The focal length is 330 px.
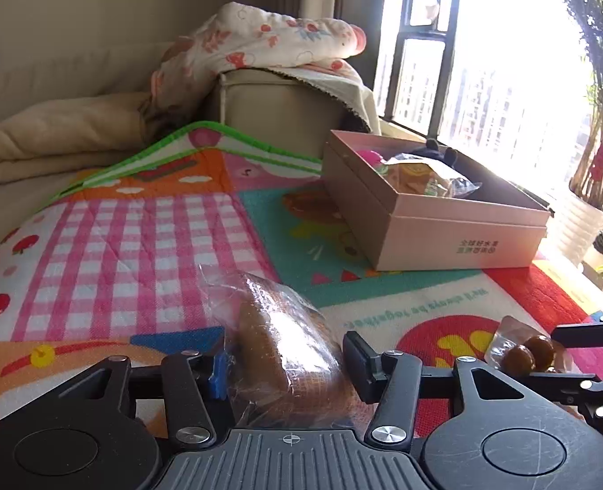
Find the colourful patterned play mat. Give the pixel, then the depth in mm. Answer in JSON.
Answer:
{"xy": [133, 231], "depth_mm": 269}

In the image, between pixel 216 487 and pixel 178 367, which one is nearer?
pixel 216 487

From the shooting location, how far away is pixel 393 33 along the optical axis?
278.6 cm

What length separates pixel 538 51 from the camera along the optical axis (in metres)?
1.557

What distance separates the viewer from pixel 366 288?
0.800 feet

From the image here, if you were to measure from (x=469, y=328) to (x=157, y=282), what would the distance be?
0.746 feet

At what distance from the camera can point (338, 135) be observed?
388 mm

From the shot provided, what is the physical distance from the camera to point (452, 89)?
2378mm

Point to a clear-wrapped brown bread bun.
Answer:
[276, 342]

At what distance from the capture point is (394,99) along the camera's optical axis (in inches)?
120.74

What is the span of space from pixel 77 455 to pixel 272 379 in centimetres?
7.4

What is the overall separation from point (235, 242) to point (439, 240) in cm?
16.9

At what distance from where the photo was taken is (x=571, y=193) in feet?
3.916

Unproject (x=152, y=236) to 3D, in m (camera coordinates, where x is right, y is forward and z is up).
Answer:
(-0.128, 0.266, 0.008)

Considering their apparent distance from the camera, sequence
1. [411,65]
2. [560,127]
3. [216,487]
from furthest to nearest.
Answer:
[411,65]
[560,127]
[216,487]

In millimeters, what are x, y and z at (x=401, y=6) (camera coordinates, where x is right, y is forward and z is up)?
(994, 2532, 2330)

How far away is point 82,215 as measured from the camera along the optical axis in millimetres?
274

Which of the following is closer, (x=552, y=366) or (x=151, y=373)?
(x=151, y=373)

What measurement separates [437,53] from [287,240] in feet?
9.659
